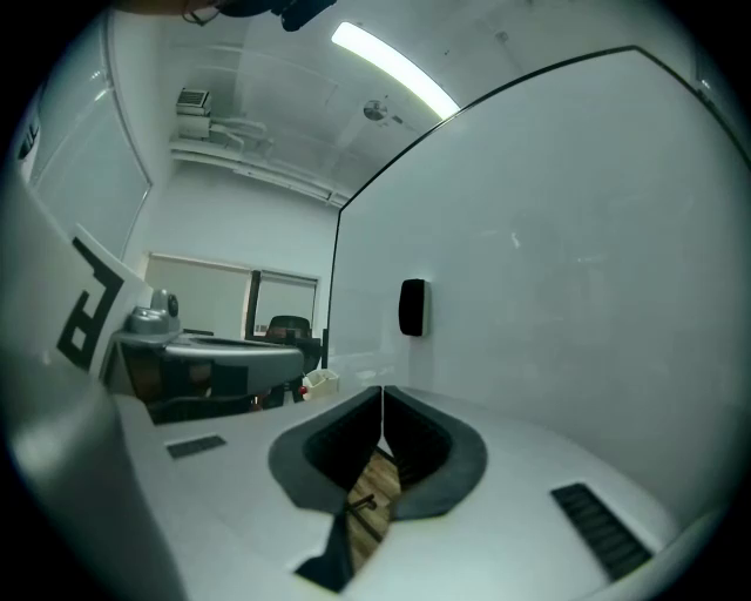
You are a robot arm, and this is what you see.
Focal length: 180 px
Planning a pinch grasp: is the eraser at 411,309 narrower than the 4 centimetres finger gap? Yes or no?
No.
